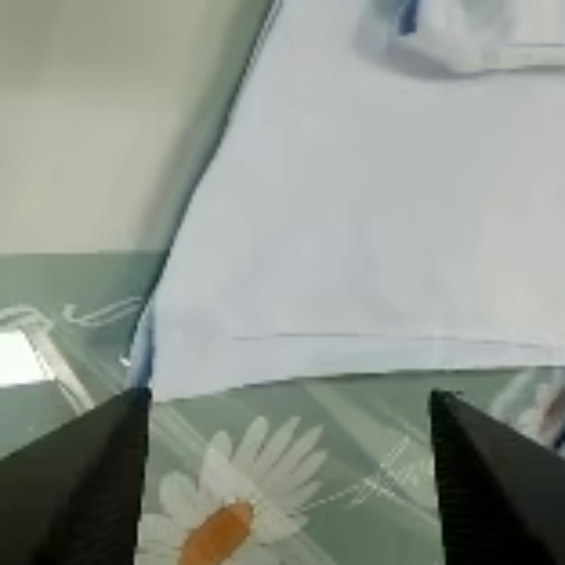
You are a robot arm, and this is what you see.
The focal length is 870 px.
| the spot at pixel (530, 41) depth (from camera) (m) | 0.325 |
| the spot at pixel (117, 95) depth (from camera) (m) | 0.213 |
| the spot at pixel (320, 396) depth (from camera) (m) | 0.347 |
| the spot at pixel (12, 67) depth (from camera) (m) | 0.192 |
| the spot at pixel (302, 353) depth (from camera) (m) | 0.322 |
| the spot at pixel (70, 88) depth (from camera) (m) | 0.204 |
